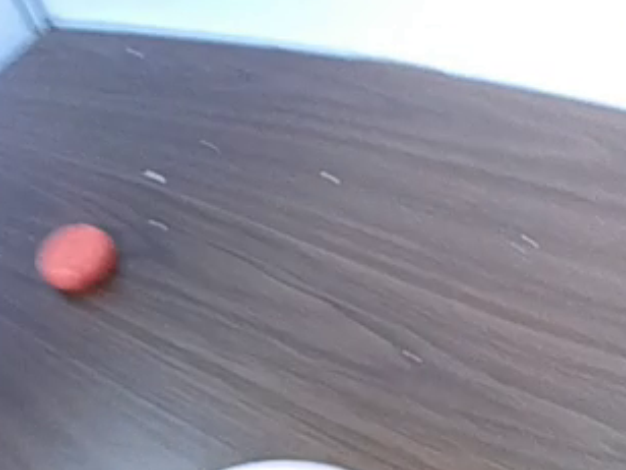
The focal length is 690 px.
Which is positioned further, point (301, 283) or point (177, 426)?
point (301, 283)

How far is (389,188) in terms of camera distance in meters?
0.441

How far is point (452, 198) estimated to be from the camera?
423mm

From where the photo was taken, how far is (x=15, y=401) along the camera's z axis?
387mm

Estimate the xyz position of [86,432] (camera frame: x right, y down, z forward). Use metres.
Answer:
(-0.127, 0.111, 0.362)

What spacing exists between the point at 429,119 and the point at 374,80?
70 mm

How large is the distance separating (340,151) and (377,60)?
11.6cm

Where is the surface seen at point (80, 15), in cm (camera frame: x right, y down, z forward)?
(-27.7, -26.6, 77.0)

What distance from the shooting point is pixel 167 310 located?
411mm

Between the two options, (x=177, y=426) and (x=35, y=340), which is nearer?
(x=177, y=426)

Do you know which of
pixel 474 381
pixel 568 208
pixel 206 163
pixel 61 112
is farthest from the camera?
pixel 61 112

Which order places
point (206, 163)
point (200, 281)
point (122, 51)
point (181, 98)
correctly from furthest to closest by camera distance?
point (122, 51) → point (181, 98) → point (206, 163) → point (200, 281)

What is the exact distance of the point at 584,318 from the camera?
34.2 cm

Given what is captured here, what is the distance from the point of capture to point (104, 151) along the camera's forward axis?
0.550 m

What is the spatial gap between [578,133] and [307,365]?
239 millimetres

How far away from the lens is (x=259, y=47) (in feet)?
1.988

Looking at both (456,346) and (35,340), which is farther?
(35,340)

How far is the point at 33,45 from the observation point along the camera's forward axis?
2.461 feet

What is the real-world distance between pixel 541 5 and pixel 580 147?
0.110 meters

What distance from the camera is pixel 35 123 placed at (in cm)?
61.6

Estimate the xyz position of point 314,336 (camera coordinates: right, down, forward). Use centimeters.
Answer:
(0.1, 5.6, 37.5)

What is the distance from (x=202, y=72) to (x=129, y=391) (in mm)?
323

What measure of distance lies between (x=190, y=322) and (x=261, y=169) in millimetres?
132
